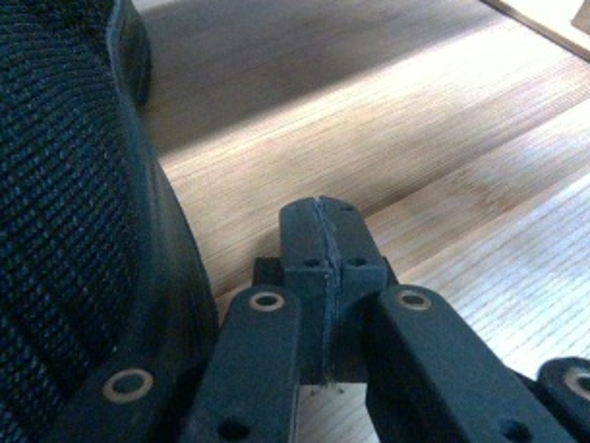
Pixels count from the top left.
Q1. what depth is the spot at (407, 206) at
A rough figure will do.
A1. 13 cm.

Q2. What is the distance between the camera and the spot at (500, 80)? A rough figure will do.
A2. 17 cm.

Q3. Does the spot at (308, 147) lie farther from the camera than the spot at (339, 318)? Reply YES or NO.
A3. YES.

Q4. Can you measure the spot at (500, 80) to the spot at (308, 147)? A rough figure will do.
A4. 8 cm.

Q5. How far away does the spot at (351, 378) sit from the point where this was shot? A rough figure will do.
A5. 8 cm.

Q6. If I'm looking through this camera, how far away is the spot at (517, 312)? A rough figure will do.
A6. 11 cm.

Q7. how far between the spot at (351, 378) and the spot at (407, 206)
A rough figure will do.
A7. 6 cm.

